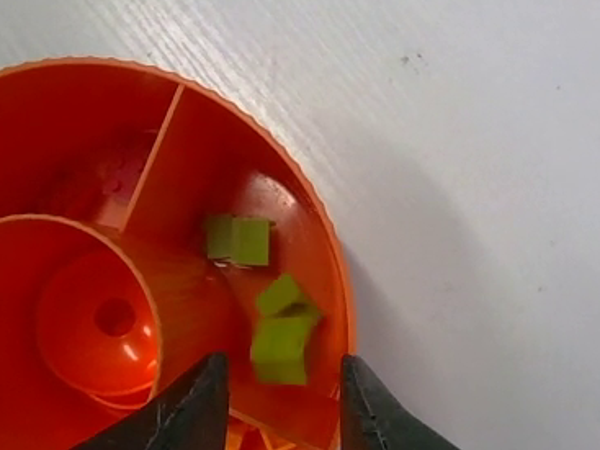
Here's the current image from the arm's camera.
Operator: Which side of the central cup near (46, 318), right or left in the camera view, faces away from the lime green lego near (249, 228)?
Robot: left
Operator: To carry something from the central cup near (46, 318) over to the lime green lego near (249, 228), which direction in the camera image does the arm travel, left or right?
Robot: right
